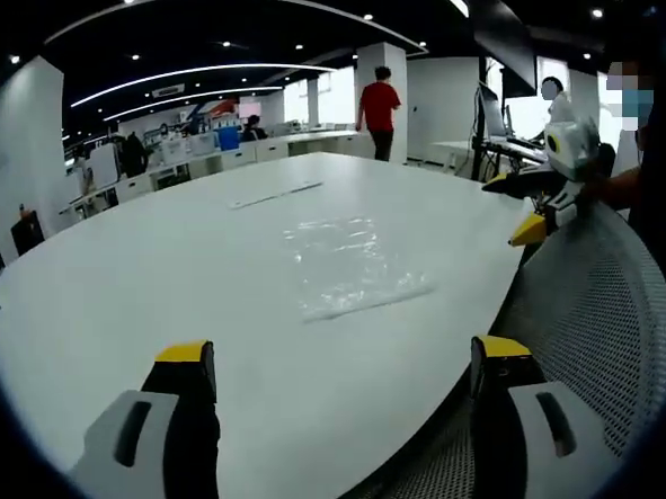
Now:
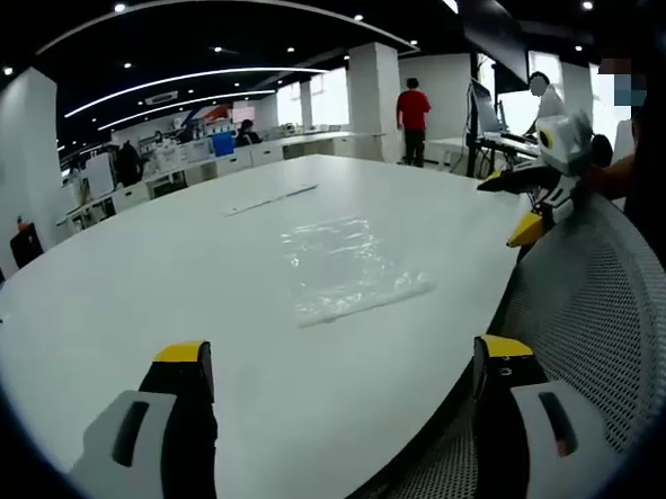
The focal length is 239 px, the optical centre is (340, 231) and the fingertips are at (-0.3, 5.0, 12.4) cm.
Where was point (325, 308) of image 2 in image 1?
[327, 305]
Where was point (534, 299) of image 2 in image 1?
[536, 301]
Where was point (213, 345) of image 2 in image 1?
[215, 343]
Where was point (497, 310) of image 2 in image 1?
[499, 311]
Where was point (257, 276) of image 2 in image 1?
[257, 274]
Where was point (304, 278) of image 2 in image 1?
[307, 275]
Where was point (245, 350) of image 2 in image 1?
[243, 348]
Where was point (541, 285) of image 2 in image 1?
[543, 289]
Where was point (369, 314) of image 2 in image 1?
[371, 313]
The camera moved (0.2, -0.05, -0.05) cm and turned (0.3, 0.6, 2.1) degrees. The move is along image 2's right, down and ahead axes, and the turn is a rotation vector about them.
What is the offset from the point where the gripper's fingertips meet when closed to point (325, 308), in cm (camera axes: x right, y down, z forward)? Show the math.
In image 1: (327, 305)
Lens distortion: small
With the camera's turn undone = (327, 305) rotated by (-0.3, -0.6, -2.1) degrees = (327, 307)
Shift in x = 327 - 325 = 2 px, too small to triangulate
Depth ≈ 27.0 cm
Right of the camera ≈ -1.7 cm
Down from the camera ≈ 9.1 cm
From the fingertips = (right, down, depth) - fingertips = (-1.7, 9.1, 27.0) - (-0.3, 5.0, 12.4) = (-1.4, 4.1, 14.6) cm
Would closing now pinch that exact spot? no
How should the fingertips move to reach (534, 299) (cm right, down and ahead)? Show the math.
In image 1: (536, 301)
Lens distortion: too large to triangulate
Depth ≈ 20.8 cm
Right of the camera ≈ 23.6 cm
Down from the camera ≈ 8.2 cm
From the fingertips = (right, down, depth) - fingertips = (23.6, 8.2, 20.8) - (-0.3, 5.0, 12.4) = (23.9, 3.2, 8.4) cm
Would closing now pinch that exact spot? no
